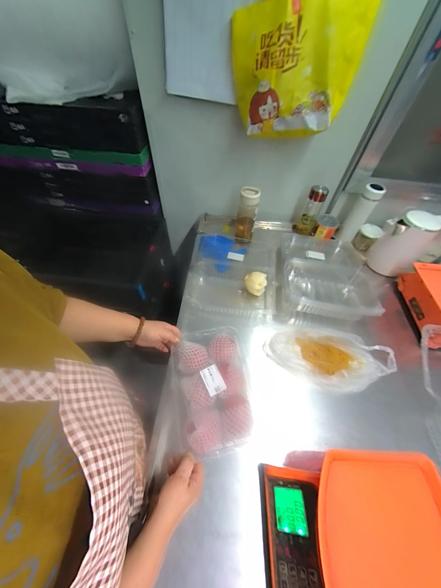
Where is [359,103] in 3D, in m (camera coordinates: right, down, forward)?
(0.381, -0.522, 0.586)

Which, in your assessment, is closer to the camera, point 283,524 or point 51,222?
point 283,524

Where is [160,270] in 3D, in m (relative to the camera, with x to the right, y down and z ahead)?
(-0.322, -0.128, 1.143)

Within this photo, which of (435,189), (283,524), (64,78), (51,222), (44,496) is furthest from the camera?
(51,222)

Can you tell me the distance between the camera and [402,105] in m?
0.604

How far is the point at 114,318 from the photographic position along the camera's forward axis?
46.3 cm

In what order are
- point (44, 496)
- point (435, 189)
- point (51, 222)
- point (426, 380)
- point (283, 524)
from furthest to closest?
point (51, 222) > point (435, 189) > point (426, 380) > point (283, 524) > point (44, 496)

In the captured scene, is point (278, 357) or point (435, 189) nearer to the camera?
point (278, 357)

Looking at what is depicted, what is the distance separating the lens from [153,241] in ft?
3.377

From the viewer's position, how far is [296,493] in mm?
392

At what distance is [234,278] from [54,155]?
30.13 inches

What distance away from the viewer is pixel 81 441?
0.177m

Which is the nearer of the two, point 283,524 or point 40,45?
point 283,524

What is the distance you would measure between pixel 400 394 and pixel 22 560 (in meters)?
0.713

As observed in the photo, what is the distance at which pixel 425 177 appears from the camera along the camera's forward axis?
2.469ft

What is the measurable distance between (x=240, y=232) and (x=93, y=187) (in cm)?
60.5

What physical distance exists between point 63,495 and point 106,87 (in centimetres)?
100.6

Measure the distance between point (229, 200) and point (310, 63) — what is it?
0.478 m

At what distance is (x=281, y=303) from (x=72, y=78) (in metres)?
0.987

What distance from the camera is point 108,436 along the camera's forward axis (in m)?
0.205

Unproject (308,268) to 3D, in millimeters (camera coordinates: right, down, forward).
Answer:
(301, -87, 729)

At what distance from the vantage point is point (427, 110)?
609 millimetres

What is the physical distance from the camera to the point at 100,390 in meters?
0.233
